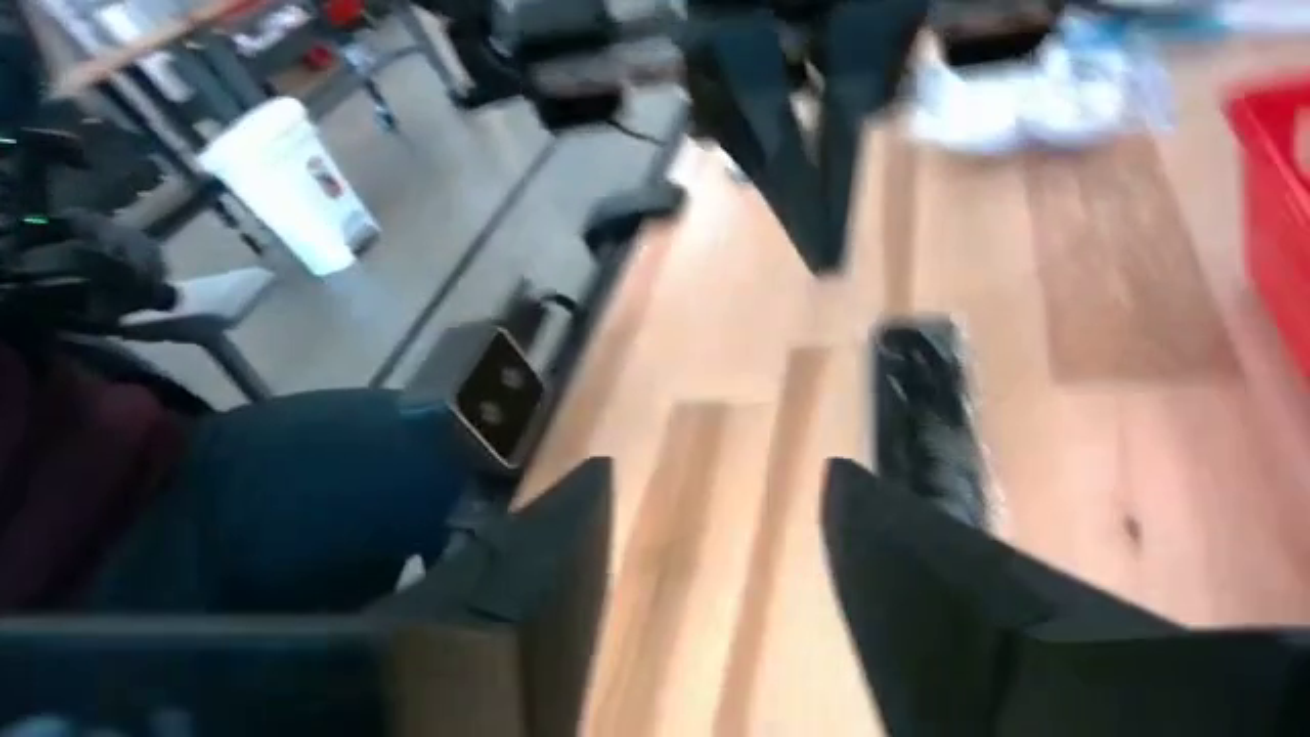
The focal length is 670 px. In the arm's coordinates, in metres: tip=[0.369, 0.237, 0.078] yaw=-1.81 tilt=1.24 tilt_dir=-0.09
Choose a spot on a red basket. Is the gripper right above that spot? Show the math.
Red basket: at (1261, 109)
Going straight down, the gripper lands at: (836, 701)
Error right in the picture ≈ 0.151 m
Error up in the picture ≈ 0.114 m
Picture right, in the arm's axes = (cos(yaw), sin(yaw)) = (cos(-1.81), sin(-1.81)) = (-0.237, -0.972)
Picture up, in the arm's axes = (-sin(yaw), cos(yaw)) = (0.972, -0.237)
Move = error right * picture right + error up * picture up = 0.151 * (-0.237, -0.972) + 0.114 * (0.972, -0.237) = (0.075, -0.174) m
Target = tip + move = (0.369, 0.237) + (0.075, -0.174) = (0.444, 0.063) m
Distance to move = sqrt(0.075^2 + (-0.174)^2) = 0.189 m
Lined up (within 0.02 m)? 0.189 >= 0.02, so no
